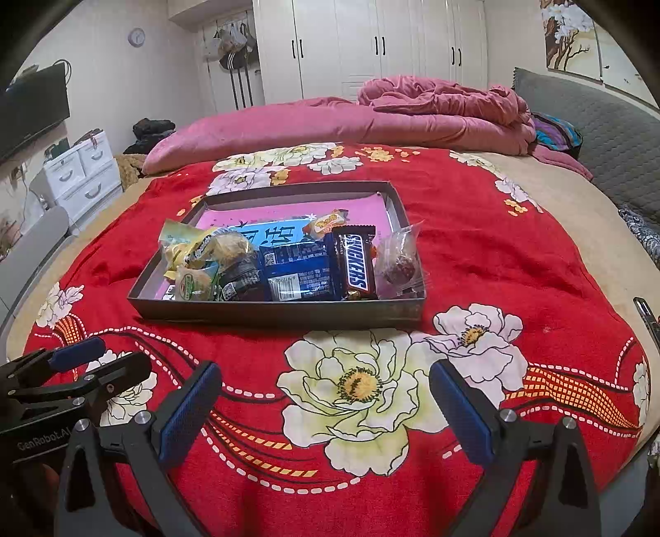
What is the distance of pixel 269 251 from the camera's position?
8.32 inches

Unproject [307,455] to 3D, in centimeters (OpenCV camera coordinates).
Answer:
(-1.2, 10.6, 13.8)

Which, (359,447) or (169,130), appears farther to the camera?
(169,130)

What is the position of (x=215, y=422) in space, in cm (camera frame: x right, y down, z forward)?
(-8.3, 9.9, 15.8)

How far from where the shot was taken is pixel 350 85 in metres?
1.91

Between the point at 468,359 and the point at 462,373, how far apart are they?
1.3cm

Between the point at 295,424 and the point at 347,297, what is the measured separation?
0.11 meters

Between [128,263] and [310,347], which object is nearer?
[310,347]

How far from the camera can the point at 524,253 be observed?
24.2cm

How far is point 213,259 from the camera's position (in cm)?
25.3

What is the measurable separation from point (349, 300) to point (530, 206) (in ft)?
1.24

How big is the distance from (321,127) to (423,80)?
53.9cm

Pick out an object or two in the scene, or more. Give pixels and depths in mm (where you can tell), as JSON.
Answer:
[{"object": "blue packet", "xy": [299, 273], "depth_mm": 209}, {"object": "clear bag", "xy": [399, 260]}]

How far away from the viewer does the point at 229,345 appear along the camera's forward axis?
208 millimetres

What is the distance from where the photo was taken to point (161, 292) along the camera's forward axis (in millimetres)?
260

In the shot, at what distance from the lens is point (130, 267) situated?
30.0 cm

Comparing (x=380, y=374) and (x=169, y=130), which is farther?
(x=169, y=130)

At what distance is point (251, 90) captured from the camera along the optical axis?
236.0cm
